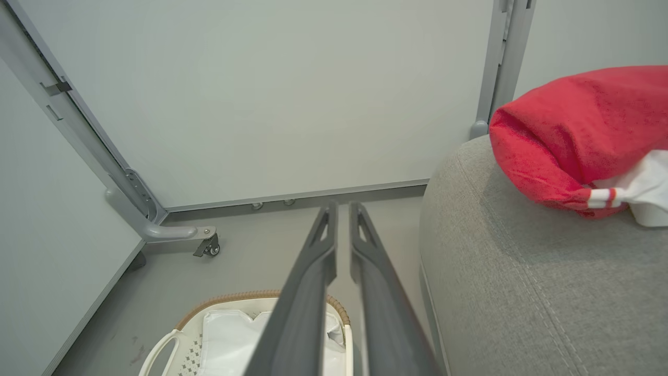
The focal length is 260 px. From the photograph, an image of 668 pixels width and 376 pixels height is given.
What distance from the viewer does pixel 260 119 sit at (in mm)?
648

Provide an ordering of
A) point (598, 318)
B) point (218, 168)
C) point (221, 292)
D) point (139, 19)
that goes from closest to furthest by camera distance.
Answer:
point (598, 318), point (139, 19), point (221, 292), point (218, 168)

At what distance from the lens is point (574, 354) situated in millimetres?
166

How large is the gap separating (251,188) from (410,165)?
47.8 centimetres

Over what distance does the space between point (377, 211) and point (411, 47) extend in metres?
0.443

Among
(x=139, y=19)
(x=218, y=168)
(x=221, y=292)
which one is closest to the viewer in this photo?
(x=139, y=19)

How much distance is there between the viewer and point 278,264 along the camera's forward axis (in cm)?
68.2

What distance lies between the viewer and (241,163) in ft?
2.386

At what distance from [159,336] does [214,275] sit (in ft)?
0.574

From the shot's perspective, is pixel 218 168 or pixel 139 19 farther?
pixel 218 168

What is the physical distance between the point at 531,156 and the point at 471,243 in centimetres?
12.1

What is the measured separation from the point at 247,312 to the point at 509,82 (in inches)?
29.16

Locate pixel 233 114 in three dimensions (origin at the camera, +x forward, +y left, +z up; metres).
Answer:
(0.641, 0.254, 0.185)

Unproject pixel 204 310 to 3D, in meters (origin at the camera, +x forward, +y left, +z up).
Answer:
(0.448, 0.229, -0.219)

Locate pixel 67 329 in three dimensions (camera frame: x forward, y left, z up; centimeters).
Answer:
(50.8, 56.6, -30.2)

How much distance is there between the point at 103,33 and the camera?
0.529 meters

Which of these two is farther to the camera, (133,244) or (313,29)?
(133,244)

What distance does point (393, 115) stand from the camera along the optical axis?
631 millimetres

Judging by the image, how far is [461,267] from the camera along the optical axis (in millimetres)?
285

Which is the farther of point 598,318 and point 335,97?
point 335,97

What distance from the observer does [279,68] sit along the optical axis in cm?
57.3

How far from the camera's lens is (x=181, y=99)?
0.619m

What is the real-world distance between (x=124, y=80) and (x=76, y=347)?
0.662 m
